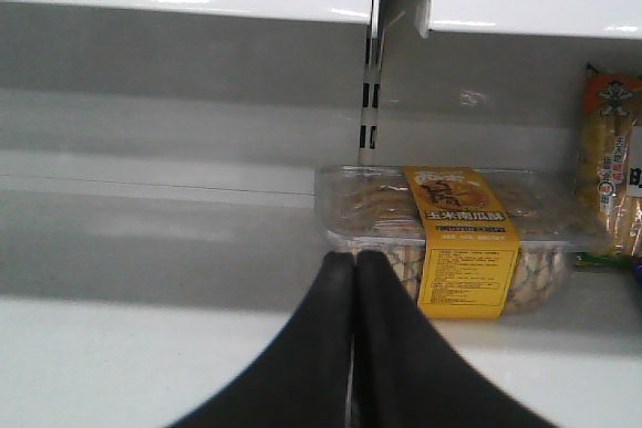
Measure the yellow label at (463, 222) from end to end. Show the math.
Real size: about 14.4 cm
Endpoints: (457, 168), (474, 318)
Size in pixels = sqrt((474 - 457)^2 + (318 - 168)^2) = 151 px
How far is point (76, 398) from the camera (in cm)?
37.6
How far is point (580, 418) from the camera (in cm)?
37.6
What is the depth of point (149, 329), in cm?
44.6
